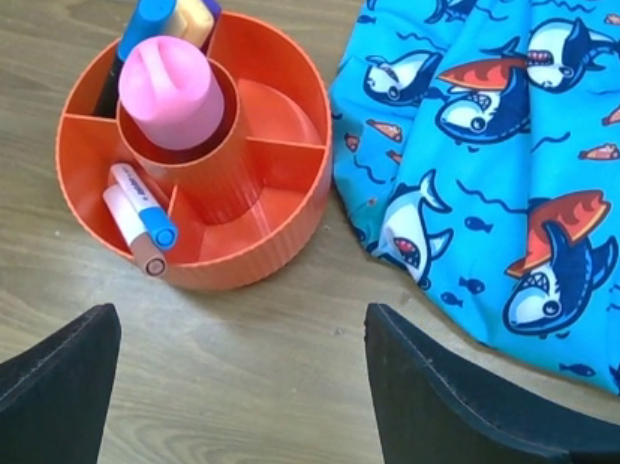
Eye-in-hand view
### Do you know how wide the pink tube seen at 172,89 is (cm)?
roughly 4.1 centimeters

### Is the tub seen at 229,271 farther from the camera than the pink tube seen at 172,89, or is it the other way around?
I'd go with the tub.

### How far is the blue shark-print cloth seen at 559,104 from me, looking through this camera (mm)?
I'd say 332 millimeters.

